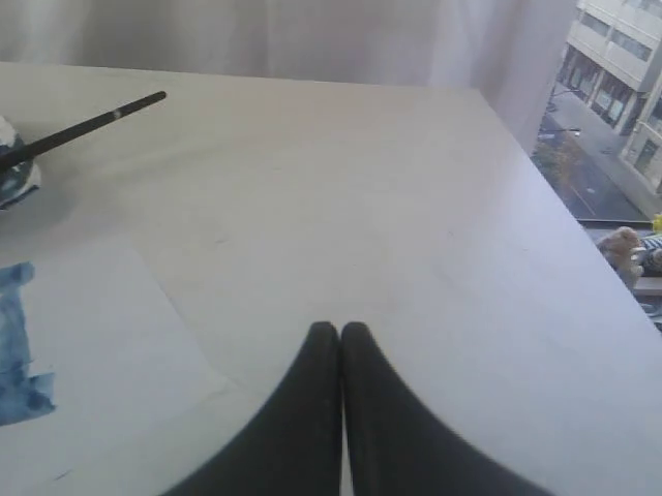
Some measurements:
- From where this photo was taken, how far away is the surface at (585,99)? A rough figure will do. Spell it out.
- one hundred eleven inches
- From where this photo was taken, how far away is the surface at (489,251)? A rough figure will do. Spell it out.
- sixteen inches
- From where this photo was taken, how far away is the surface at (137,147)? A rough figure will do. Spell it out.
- twenty inches
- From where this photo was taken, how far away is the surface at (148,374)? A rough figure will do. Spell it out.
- twelve inches
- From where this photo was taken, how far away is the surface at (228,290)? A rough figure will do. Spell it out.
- fourteen inches
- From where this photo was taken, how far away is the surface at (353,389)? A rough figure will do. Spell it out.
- four inches
